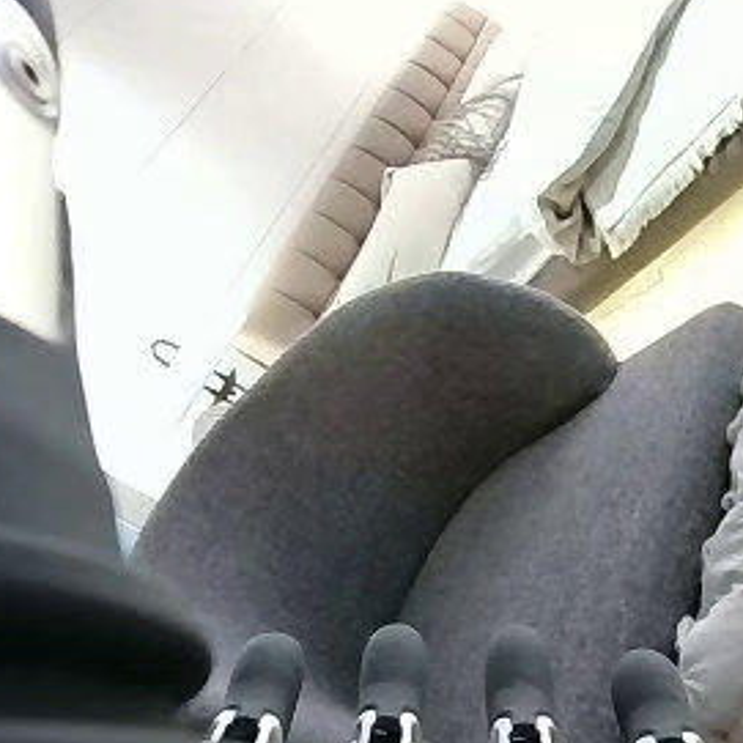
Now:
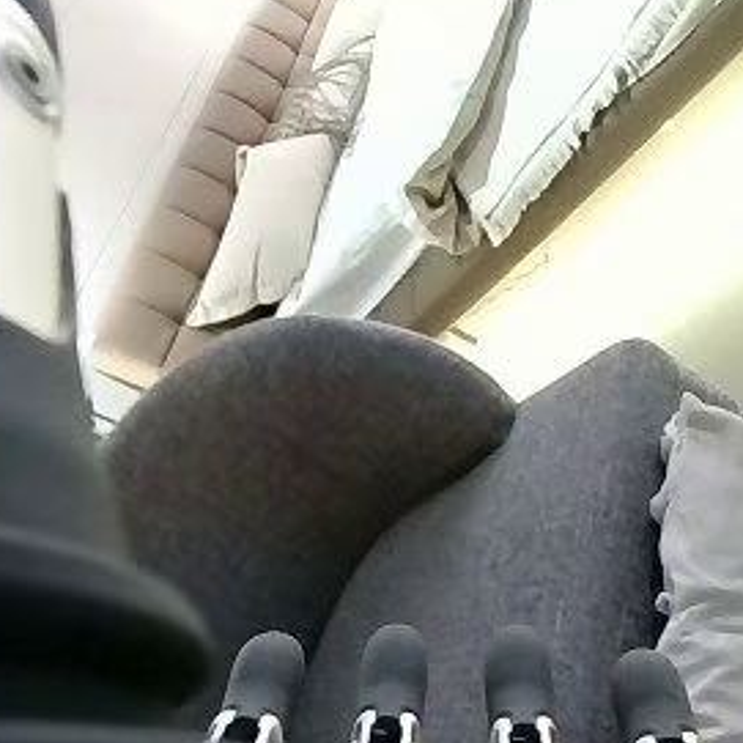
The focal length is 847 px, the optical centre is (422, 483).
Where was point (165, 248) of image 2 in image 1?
[312, 250]
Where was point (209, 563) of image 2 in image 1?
[338, 483]
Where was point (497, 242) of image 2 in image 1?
[616, 254]
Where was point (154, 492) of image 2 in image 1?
[301, 418]
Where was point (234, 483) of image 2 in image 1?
[367, 417]
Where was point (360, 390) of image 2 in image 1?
[486, 337]
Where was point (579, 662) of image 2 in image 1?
[651, 538]
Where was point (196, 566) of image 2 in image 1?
[327, 484]
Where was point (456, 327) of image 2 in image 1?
hidden
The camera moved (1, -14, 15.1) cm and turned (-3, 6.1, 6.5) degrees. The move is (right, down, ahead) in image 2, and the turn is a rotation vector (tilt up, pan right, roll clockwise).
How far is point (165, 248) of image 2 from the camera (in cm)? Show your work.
Same point in image 1: (312, 250)
Lens distortion: small
Corrected for the turn = (312, 250) rotated by (3, -6.1, -6.5) degrees = (187, 216)
Disparity in y = 216 - 248 = -32 px
Pixels from centre = 216 - 483 = -267 px
Depth = (focal length × move down - pixels from centre × move ahead) / disparity = (847 × (-14) - (-267) × 15.1) / (-32) = (-11858 - (-4031.7)) / (-32) = -7826.3 / (-32) = 244.6 cm
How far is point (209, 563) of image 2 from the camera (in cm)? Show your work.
Same point in image 1: (338, 483)
Lens distortion: small
Corrected for the turn = (338, 483) rotated by (3, -6.1, -6.5) degrees = (244, 453)
Disparity in y = 453 - 563 = -110 px
Pixels from centre = 453 - 483 = -30 px
Depth = (focal length × move down - pixels from centre × move ahead) / disparity = (847 × (-14) - (-30) × 15.1) / (-110) = (-11858 - (-453)) / (-110) = -11405 / (-110) = 103.7 cm
